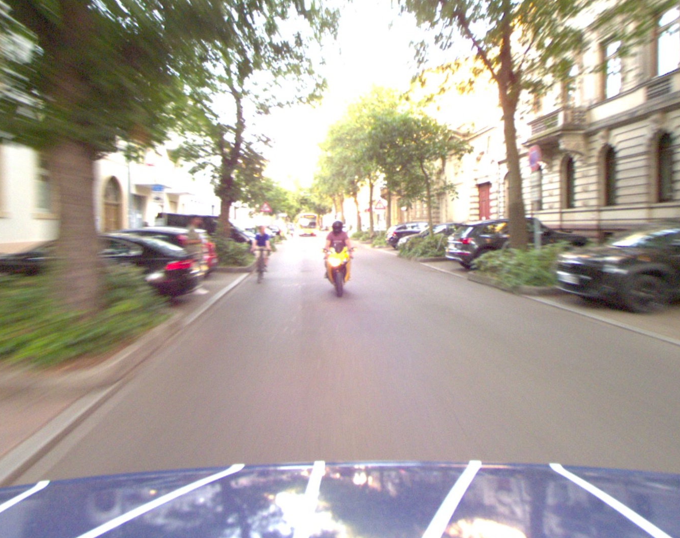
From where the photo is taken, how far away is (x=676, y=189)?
14542 mm

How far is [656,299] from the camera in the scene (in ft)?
25.5

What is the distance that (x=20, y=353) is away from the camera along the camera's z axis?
4.45 metres

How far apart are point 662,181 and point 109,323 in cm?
1662

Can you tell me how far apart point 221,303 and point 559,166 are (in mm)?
16606

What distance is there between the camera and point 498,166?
2609cm

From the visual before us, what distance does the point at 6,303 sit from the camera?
573cm

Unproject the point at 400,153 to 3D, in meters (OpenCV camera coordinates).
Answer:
(2.49, -4.86, 19.01)

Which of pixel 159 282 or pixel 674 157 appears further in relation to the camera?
pixel 674 157

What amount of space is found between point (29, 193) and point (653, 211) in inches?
783

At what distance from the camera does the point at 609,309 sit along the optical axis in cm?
890

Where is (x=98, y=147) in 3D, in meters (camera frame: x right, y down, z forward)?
(-2.63, -1.32, 4.80)

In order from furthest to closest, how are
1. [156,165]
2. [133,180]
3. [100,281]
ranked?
[156,165] > [133,180] > [100,281]

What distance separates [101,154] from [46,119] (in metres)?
0.64

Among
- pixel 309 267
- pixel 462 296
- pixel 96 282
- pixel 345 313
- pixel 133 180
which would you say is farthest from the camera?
pixel 133 180

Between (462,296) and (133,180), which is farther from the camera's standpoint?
(133,180)

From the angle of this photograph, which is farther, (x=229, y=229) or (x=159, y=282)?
(x=229, y=229)

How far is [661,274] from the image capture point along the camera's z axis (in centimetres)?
769

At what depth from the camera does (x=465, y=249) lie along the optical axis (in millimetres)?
14532

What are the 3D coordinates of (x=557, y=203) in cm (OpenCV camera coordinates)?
(954, -296, 2057)

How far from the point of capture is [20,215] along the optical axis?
44.1ft

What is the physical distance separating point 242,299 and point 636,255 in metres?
7.97

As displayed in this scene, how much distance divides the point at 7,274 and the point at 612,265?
33.7ft
